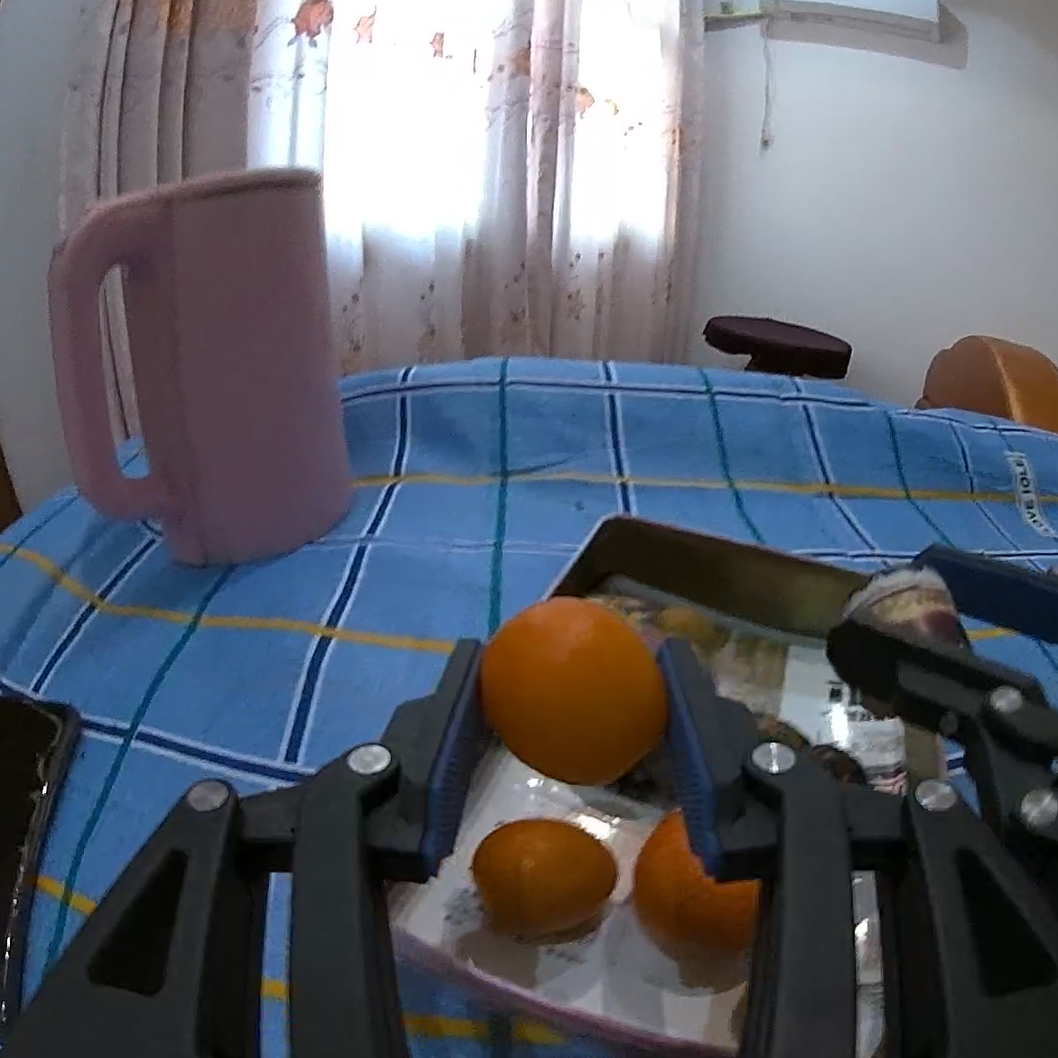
Q1. If you extend the line from the pink jug through the round orange fruit at column 575, row 697 beyond the round orange fruit at column 575, row 697, does it keep heading right or left horizontally?
A1. Right

Q2. Would a gripper starting at the right edge of the image have less or more risk of hitting the pink jug than one at the left edge?
A2. Less

Q3. If the camera faces along -z, as in OpenGL, which would have the smaller z coordinate, the pink jug or the round orange fruit at column 575, row 697?
A3. The pink jug

Q4. Moving at the same steady speed straight from the camera, which could the gripper reach last, the pink jug or the round orange fruit at column 575, row 697?
A4. The pink jug

